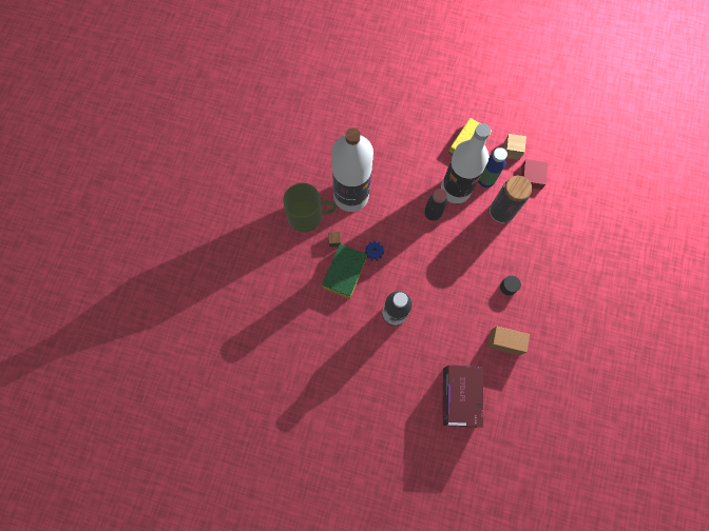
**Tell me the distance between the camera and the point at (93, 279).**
1.40 m

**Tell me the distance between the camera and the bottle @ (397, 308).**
1.26 m

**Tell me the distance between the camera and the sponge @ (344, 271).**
1.38 m

